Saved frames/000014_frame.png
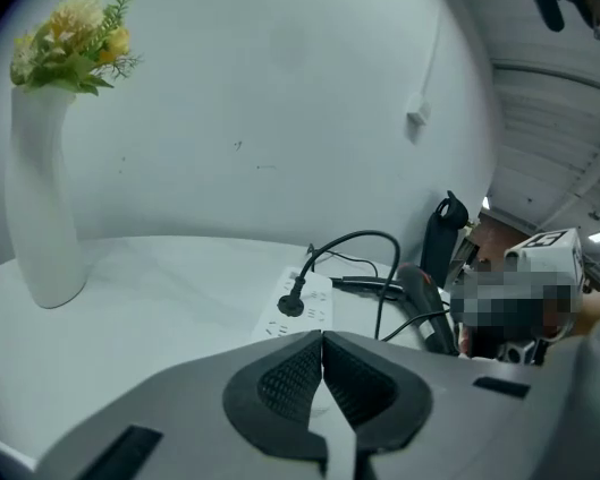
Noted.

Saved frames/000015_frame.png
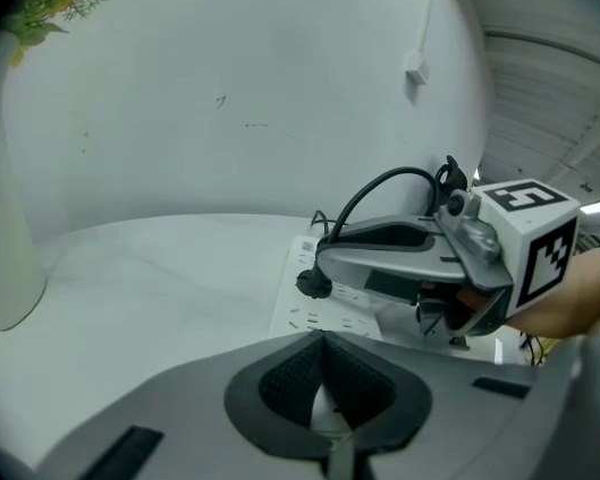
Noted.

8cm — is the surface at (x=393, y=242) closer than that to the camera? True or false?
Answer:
false
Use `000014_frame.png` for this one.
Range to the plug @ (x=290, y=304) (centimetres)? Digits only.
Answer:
20.4
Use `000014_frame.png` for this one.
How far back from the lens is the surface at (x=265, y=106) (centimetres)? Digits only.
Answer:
33.0
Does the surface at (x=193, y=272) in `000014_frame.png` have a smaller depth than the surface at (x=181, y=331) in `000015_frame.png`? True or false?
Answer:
false
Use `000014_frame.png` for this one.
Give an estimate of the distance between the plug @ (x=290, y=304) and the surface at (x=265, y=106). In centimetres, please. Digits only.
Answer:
40.7
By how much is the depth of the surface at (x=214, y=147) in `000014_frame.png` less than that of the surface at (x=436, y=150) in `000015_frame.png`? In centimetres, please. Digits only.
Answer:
33.7
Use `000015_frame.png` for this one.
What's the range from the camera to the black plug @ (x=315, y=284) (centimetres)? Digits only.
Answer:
14.9
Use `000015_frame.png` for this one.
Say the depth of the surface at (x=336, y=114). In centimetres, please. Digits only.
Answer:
36.7
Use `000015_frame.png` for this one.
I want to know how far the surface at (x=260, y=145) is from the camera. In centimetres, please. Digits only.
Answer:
32.9
